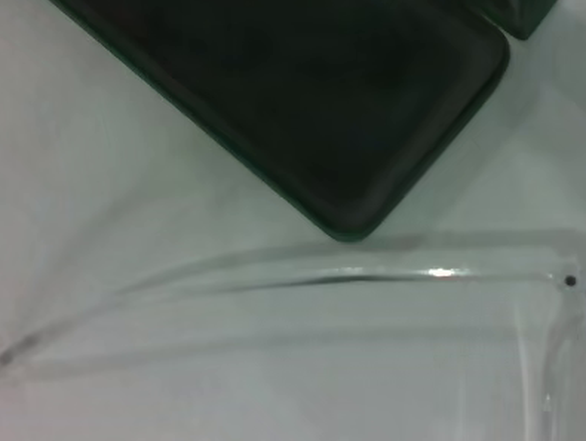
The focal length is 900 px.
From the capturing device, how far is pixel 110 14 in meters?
0.232

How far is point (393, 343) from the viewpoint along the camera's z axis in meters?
0.220

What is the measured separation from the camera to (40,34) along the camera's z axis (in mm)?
243

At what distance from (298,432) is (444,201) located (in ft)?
0.220

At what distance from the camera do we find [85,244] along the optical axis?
23.1 centimetres

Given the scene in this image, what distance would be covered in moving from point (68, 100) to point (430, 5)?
97 mm

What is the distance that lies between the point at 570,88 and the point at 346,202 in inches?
2.63

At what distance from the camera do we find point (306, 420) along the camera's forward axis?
0.716ft

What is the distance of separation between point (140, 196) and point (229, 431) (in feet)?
0.205

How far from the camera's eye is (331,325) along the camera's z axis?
0.729ft

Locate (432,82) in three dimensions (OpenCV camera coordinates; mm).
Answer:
(35, -35, 222)

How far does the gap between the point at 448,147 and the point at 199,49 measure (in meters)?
0.068

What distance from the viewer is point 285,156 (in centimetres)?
22.3

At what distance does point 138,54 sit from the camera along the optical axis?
0.230m

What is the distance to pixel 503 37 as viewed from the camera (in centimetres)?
22.4

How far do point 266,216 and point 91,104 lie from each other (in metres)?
0.055

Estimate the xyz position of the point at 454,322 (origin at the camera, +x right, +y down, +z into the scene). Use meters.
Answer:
(0.040, 0.025, 0.220)

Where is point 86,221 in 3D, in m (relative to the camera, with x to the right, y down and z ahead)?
(-0.052, 0.000, 0.232)
